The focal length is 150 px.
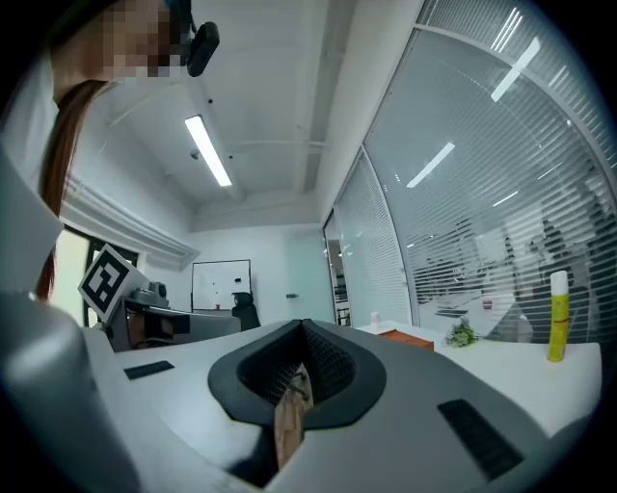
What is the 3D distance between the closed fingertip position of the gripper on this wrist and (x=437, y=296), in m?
0.906

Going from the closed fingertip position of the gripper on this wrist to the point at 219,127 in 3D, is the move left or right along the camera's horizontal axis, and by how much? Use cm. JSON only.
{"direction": "left", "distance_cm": 135.3}

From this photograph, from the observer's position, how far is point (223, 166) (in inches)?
68.57

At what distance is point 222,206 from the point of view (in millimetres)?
3156

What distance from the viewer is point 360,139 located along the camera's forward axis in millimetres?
1213

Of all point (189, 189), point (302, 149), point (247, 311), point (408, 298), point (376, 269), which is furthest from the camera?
point (189, 189)

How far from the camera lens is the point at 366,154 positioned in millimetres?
1182

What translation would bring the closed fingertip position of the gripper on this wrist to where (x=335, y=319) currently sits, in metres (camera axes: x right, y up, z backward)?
(0.582, -1.352, -2.504)

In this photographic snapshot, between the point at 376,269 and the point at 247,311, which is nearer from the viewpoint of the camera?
the point at 376,269

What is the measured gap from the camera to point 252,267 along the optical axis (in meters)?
2.796

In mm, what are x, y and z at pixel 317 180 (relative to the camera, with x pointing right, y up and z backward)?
(256, 1486, -3079)

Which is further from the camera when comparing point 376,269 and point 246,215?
point 246,215

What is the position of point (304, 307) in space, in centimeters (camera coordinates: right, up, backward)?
(-3.9, -116.1, -263.9)

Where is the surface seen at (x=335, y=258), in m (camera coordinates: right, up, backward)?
(0.599, -0.247, -2.981)

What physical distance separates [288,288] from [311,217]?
161.0cm

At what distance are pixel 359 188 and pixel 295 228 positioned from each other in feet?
6.019

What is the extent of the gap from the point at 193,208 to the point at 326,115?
3519mm

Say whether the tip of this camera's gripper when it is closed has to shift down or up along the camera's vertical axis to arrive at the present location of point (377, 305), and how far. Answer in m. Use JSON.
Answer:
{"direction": "down", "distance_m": 0.492}

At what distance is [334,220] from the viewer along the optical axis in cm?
263.1

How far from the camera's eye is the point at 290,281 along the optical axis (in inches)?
108.74

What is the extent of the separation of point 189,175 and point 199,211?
1.028 m

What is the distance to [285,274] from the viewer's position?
2.792 metres

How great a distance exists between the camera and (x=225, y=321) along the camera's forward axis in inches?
5.64

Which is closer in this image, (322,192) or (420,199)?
(420,199)

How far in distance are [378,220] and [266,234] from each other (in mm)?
2354

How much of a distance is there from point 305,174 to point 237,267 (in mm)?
2243

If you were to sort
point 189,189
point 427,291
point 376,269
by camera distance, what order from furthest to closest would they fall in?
point 189,189
point 376,269
point 427,291
